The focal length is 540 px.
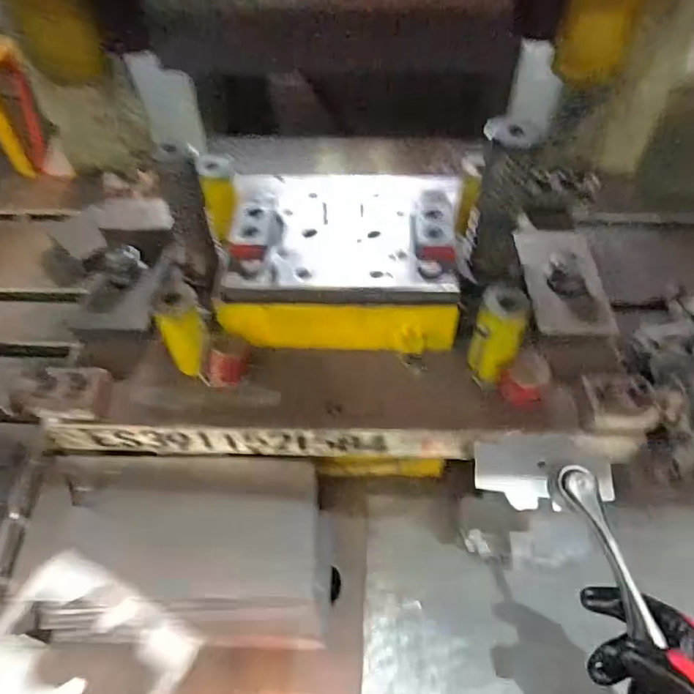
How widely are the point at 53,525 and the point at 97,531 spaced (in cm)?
3.9

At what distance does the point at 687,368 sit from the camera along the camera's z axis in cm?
66.0

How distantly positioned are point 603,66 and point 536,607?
47.9cm

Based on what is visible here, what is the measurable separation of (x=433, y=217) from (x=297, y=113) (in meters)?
1.56

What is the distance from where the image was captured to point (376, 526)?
0.58 m

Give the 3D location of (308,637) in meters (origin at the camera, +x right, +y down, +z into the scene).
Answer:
(-0.036, 0.272, 0.509)

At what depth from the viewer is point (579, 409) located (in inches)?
20.48

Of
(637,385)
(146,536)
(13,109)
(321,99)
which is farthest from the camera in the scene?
(321,99)

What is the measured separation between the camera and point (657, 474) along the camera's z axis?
62.3cm

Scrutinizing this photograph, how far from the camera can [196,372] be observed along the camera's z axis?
53.7cm

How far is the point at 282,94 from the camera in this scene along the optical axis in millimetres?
1873

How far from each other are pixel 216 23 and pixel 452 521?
1684 millimetres

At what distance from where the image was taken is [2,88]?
41.08 inches

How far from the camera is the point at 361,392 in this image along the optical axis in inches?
21.33

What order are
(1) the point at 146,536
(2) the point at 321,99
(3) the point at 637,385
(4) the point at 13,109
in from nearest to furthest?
1. (3) the point at 637,385
2. (1) the point at 146,536
3. (4) the point at 13,109
4. (2) the point at 321,99

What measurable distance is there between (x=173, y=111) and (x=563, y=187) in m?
0.75

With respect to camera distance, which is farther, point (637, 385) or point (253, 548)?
point (253, 548)

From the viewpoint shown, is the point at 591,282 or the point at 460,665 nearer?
the point at 460,665

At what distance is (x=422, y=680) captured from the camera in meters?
0.50

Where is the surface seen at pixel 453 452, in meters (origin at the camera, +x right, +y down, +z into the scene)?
(0.102, 0.101, 0.522)

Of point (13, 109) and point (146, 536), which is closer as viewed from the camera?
point (146, 536)

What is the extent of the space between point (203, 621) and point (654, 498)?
1.690 feet

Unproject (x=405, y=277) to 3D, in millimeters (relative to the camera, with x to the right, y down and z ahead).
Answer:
(56, -67, 519)
